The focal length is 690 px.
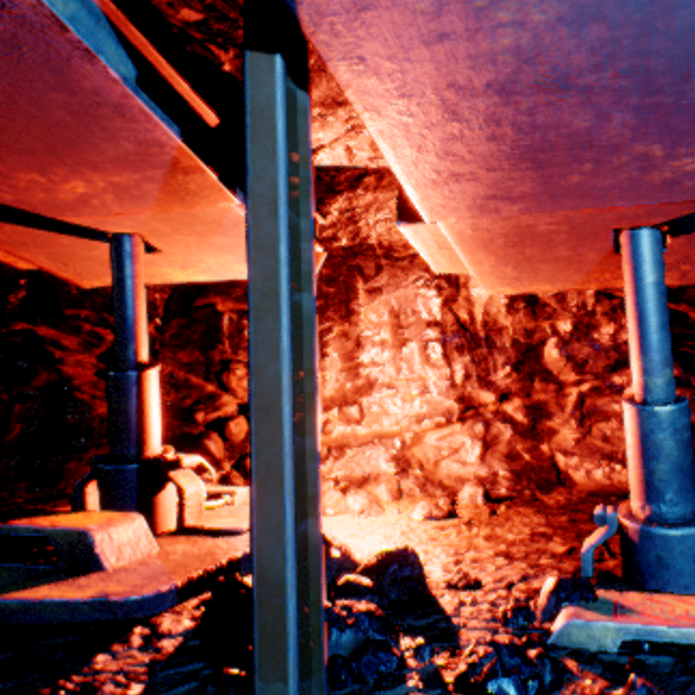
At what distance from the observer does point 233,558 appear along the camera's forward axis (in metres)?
3.19

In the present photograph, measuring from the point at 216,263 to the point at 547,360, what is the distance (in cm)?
261

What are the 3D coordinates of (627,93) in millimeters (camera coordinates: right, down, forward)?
(797, -720, 1798)

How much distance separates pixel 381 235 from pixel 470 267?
82.2 inches

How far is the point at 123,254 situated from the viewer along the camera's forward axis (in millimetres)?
3705

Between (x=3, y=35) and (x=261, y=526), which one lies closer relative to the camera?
(x=261, y=526)

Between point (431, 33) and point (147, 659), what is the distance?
2050 mm

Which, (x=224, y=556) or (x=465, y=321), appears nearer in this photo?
(x=224, y=556)

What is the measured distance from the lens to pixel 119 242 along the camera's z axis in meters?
3.70

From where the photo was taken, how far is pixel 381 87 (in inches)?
74.2

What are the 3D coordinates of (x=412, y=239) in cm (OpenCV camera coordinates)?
(29, -49, 300)

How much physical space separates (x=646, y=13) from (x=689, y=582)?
7.11 feet

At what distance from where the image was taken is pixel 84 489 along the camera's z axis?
402cm

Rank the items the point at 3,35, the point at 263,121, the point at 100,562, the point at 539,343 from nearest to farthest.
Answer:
the point at 263,121, the point at 3,35, the point at 100,562, the point at 539,343

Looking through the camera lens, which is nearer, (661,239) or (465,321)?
(661,239)

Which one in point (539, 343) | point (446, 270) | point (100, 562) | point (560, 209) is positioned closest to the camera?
point (560, 209)

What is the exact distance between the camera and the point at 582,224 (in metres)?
2.66

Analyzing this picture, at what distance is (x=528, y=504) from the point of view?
4.67 meters

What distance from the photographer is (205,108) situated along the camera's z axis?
109 inches

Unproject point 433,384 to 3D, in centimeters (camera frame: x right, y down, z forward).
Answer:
(68, 24, 539)

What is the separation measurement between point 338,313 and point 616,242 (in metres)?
2.91

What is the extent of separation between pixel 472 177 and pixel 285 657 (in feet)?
5.07

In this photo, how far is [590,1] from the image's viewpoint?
1471 mm
